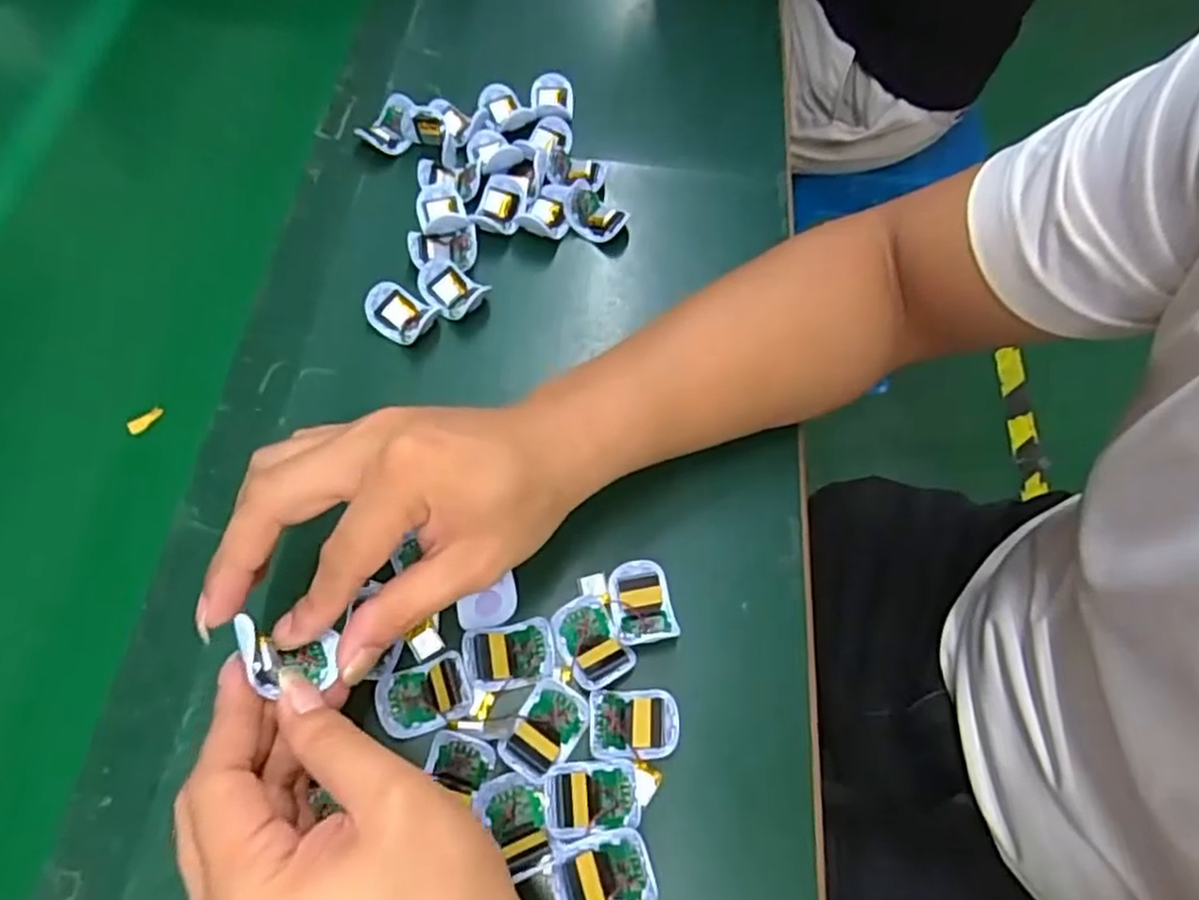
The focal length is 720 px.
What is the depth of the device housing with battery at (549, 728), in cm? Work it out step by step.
Endpoints: (572, 689), (520, 772)
Physical size ≈ 4.5 cm
Size in pixels = √((572 - 520)² + (772 - 689)²) = 98 px
Distance from the camera = focal length · physical size / size in pixels = 720 · 4.5 / 98 = 33.1 cm
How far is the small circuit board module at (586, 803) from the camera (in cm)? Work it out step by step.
Endpoints: (544, 804), (641, 805)
Physical size ≈ 4.3 cm
Size in pixels = √((641 - 544)² + (805 - 804)²) = 97 px
Distance from the camera = focal length · physical size / size in pixels = 720 · 4.3 / 97 = 31.9 cm
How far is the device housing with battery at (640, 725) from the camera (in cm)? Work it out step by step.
Endpoints: (589, 725), (680, 725)
Physical size ≈ 4.2 cm
Size in pixels = 680 - 589 = 91 px
Distance from the camera = focal length · physical size / size in pixels = 720 · 4.2 / 91 = 33.2 cm
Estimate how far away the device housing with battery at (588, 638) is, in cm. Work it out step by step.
Endpoints: (566, 604), (613, 683)
Physical size ≈ 4.5 cm
Size in pixels = √((613 - 566)² + (683 - 604)²) = 92 px
Distance from the camera = focal length · physical size / size in pixels = 720 · 4.5 / 92 = 35.2 cm
